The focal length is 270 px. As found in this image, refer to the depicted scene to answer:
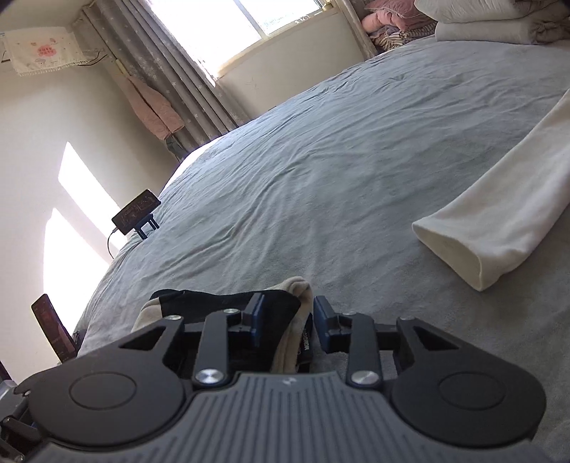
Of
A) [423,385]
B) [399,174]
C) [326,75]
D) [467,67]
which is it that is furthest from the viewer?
[326,75]

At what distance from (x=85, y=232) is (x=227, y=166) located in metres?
1.144

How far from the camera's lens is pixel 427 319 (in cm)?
13.9

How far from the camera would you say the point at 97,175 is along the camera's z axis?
4.820 feet

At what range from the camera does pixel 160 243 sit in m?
0.575

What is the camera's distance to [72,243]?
44.81 inches

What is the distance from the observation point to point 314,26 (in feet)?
5.747

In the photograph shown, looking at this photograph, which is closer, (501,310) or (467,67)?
(501,310)

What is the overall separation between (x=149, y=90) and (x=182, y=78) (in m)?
0.314

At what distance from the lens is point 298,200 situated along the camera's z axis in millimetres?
344

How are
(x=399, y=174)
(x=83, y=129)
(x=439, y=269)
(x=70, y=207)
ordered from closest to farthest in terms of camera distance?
(x=439, y=269)
(x=399, y=174)
(x=70, y=207)
(x=83, y=129)

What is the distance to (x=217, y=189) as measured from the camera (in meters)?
0.655

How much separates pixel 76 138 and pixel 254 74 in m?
1.574

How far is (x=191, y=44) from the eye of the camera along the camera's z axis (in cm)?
183.6

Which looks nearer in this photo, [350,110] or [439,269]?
[439,269]

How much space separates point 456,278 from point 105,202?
1905 mm

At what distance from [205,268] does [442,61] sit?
0.782 meters

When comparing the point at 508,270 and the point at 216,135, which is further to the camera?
the point at 216,135

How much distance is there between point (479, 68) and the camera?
37.1 cm

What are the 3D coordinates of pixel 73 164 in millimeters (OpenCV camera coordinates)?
(-1426, -482, 1284)

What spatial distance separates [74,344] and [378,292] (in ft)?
2.099

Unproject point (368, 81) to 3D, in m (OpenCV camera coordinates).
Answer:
(0.251, -0.480, 0.692)

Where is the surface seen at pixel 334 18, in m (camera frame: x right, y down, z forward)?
(0.403, -1.880, 1.683)
